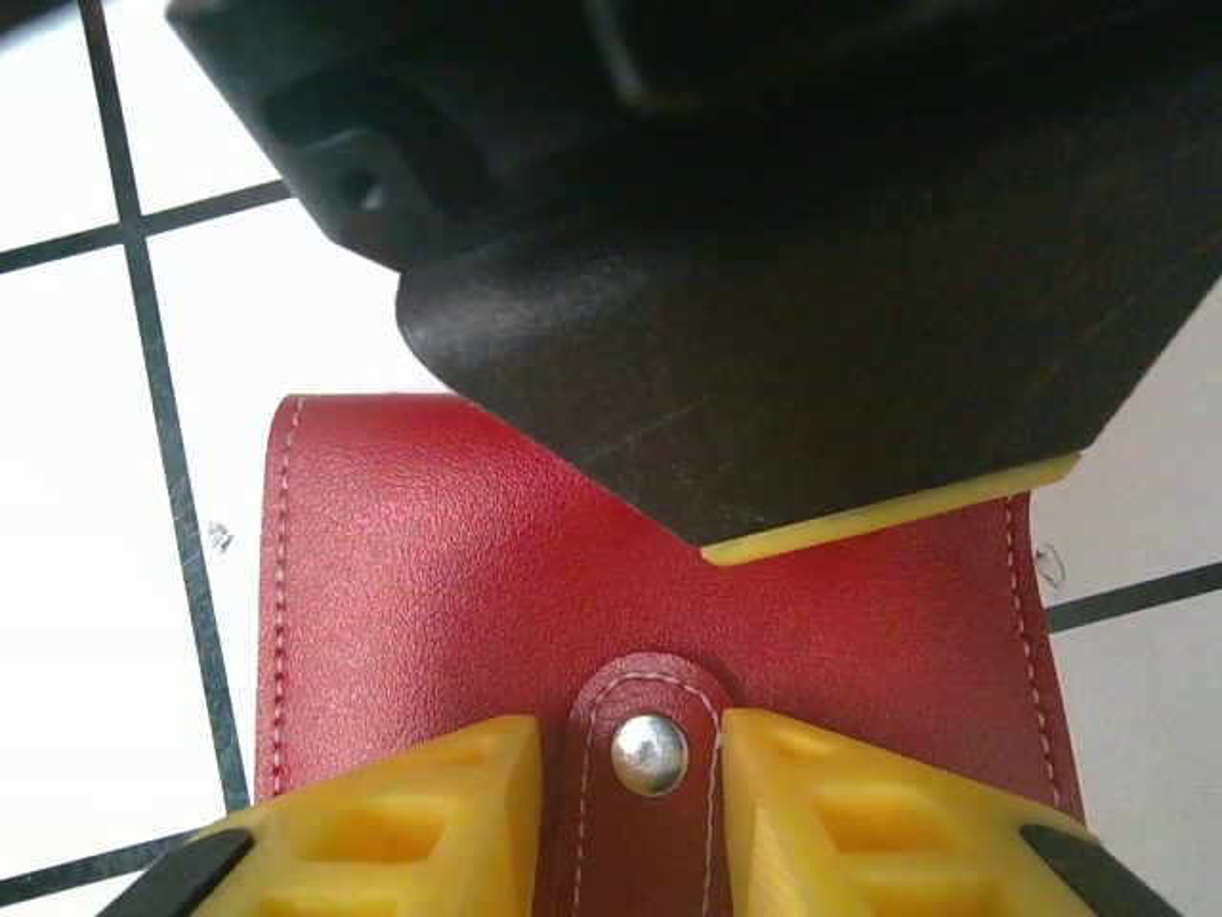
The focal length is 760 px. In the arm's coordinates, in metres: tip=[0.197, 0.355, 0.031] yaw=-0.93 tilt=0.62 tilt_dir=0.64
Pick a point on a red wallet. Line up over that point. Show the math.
Red wallet: pixel (455, 581)
Where the gripper would land: (627, 745)
Offset right in the image ~ -0.021 m
Offset up in the image ~ 0.020 m
Image right, in the arm's axes = (cos(yaw), sin(yaw)) = (cos(-0.93), sin(-0.93)) = (0.598, -0.802)
Image up, in the arm's axes = (-sin(yaw), cos(yaw)) = (0.802, 0.598)
Move = offset right * image right + offset up * image up = -0.021 * (0.598, -0.802) + 0.020 * (0.802, 0.598) = (0.003, 0.029) m
New position = tip + move = (0.197, 0.355) + (0.003, 0.029) = (0.200, 0.384) m
Distance to move = sqrt(0.003**2 + 0.029**2) = 0.029 m
Lined up before the move (within 0.02 m)? 0.029 >= 0.02, so no
